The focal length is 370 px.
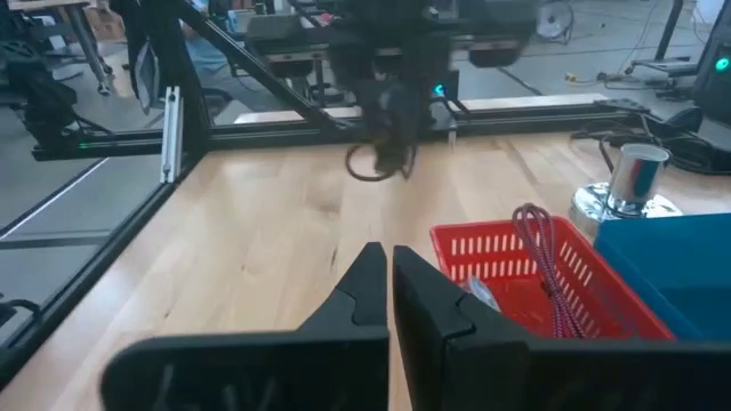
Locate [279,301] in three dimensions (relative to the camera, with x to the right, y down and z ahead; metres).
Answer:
(-0.074, 0.084, 0.320)

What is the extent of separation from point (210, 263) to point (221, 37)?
0.344 metres

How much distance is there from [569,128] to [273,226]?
19.49 inches

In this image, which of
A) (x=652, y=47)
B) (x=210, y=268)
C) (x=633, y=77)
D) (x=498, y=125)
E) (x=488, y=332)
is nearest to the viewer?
(x=488, y=332)

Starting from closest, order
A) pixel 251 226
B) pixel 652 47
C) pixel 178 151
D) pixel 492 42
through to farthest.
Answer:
1. pixel 492 42
2. pixel 251 226
3. pixel 178 151
4. pixel 652 47

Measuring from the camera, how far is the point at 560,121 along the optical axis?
59.7 centimetres

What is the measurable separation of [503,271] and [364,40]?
216 mm

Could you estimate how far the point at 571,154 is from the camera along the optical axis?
0.529m

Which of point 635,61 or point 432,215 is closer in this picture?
point 432,215

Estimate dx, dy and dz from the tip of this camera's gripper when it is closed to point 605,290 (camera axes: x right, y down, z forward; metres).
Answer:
(0.153, 0.039, 0.139)

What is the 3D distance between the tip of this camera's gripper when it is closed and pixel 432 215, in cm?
31.9

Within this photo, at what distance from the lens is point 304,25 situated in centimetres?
23.8

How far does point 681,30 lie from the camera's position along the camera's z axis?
3.647 metres

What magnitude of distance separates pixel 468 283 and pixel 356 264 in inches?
9.18

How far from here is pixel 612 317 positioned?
0.240 m

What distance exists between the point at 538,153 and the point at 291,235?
1.236 feet

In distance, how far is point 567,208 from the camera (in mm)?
417

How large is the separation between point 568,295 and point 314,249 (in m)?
0.230

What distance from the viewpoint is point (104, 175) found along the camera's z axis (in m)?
2.558

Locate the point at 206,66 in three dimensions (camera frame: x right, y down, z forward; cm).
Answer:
(-25.3, -22.2, 59.0)

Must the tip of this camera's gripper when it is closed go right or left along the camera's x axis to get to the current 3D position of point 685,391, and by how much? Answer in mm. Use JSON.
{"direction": "right", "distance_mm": 23}

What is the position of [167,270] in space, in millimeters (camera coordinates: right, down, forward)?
(-195, 64, 365)

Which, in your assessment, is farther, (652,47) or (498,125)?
(652,47)

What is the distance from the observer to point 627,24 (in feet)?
13.755

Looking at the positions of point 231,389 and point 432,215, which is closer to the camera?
point 231,389

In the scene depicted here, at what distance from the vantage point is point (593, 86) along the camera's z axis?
11.043ft

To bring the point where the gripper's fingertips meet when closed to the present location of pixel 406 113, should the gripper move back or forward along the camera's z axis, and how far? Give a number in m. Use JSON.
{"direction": "forward", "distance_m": 0.128}
